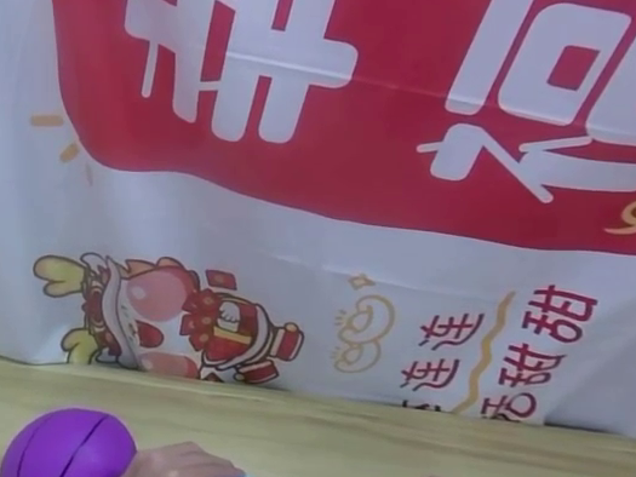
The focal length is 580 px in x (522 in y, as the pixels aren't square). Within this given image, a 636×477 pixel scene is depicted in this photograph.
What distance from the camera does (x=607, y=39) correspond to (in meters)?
0.514

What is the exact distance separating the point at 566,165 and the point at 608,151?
0.036 meters

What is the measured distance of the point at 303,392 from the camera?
779 mm

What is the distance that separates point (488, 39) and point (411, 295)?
11.75 inches

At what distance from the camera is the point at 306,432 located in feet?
2.325

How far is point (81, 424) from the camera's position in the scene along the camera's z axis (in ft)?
1.680

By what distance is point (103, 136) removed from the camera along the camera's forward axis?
1.833 feet

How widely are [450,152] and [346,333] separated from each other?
0.260m

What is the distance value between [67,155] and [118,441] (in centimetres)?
32.9

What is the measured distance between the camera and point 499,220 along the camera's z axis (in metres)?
0.629

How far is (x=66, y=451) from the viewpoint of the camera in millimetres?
487

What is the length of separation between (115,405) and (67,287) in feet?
0.568

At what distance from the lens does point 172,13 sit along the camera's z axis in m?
0.486

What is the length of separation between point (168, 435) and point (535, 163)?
50.1 cm

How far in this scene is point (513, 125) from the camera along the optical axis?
0.554 meters

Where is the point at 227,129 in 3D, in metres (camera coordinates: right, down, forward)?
(-0.086, -0.114, 0.536)

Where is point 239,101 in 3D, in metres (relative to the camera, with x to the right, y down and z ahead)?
(-0.073, -0.139, 0.522)

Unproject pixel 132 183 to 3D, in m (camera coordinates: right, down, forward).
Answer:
(-0.196, -0.065, 0.591)
